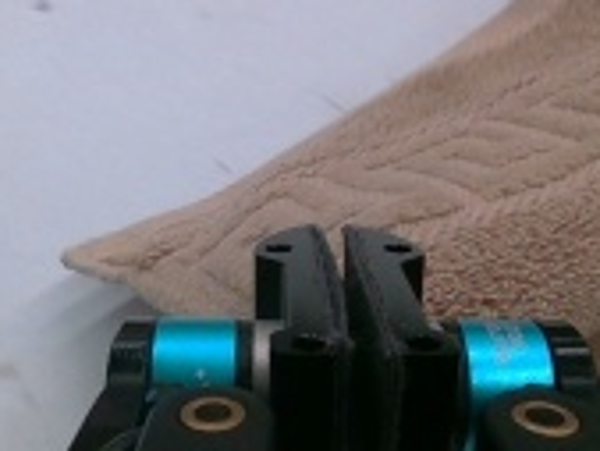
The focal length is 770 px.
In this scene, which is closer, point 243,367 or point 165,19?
point 243,367

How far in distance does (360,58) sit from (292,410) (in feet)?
0.634

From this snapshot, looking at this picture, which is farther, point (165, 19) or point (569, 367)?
point (165, 19)

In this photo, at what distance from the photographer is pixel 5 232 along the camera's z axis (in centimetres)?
21.1

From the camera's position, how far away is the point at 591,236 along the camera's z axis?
0.159 m

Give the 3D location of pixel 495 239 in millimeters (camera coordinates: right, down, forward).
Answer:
(39, 3, 159)

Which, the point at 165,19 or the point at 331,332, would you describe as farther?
the point at 165,19

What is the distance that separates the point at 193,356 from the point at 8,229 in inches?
5.67

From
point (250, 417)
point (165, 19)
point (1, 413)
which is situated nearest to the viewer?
point (250, 417)

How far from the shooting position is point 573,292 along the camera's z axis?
15.6 cm

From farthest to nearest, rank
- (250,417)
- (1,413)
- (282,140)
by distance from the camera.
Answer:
(282,140)
(1,413)
(250,417)

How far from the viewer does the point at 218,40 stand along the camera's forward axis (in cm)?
26.3

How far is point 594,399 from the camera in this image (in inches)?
3.21

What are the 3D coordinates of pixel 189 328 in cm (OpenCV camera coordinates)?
(-1.3, 1.2, 9.0)

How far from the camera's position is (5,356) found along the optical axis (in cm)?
18.8

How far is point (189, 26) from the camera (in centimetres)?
26.8

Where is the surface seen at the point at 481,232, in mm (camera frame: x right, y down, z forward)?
(37, 2, 160)

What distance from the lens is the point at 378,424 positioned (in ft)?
0.276

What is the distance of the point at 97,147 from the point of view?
232mm

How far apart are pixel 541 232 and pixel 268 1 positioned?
0.155 m

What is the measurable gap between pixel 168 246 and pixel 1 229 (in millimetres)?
56

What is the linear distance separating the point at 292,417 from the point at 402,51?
199 mm
